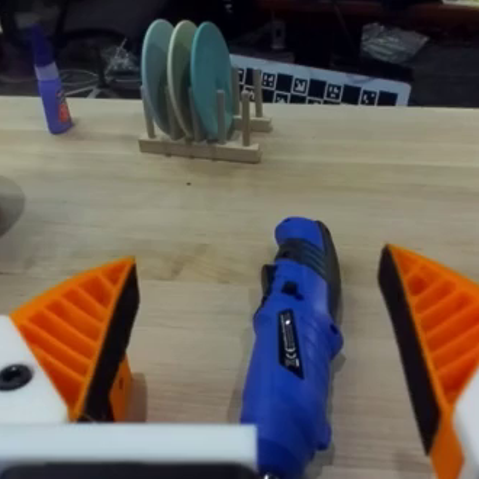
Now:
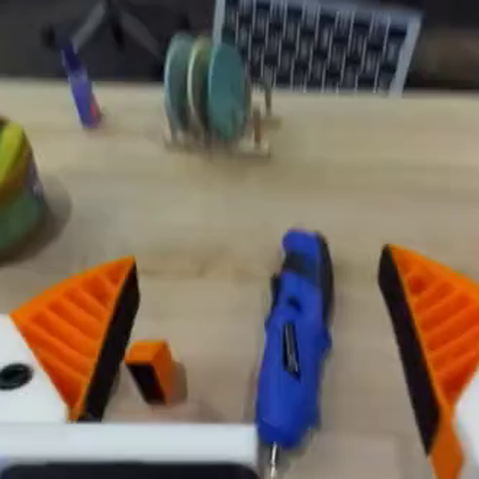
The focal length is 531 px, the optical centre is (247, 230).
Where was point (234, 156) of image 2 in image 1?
[219, 158]
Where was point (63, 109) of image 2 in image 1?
[28, 117]
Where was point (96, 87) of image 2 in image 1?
[68, 97]
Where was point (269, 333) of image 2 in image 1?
[260, 327]
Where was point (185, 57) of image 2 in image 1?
[164, 35]
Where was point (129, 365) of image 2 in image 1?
hidden
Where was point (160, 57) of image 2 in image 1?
hidden
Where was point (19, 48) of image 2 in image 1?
hidden
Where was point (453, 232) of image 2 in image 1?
out of view
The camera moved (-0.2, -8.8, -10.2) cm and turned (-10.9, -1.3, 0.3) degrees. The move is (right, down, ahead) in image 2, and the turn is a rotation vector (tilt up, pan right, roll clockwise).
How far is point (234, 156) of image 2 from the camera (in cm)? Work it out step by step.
Match in image 1: (219, 158)
Lens distortion: small
With the camera's turn undone = (219, 158) rotated by (10.9, 1.3, -0.3) degrees = (229, 51)
Shift in y = 51 - 156 = -105 px
Pixels from centre = 51 - 230 = -179 px
Depth = (focal length * move down - pixels from centre * move ahead) / shift = (531 * (-8.8) - (-179) * (-10.2)) / (-105) = (-4672.8 - 1825.8) / (-105) = -6498.6 / (-105) = 61.9 cm
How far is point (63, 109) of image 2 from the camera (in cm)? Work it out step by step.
Match in image 1: (28, 117)
Lens distortion: small
With the camera's turn undone = (28, 117) rotated by (10.9, 1.3, -0.3) degrees = (28, 8)
Shift in y = 8 - 109 = -101 px
Pixels from centre = 8 - 230 = -222 px
Depth = (focal length * move down - pixels from centre * move ahead) / shift = (531 * (-8.8) - (-222) * (-10.2)) / (-101) = (-4672.8 - 2264.4) / (-101) = -6937.2 / (-101) = 68.7 cm
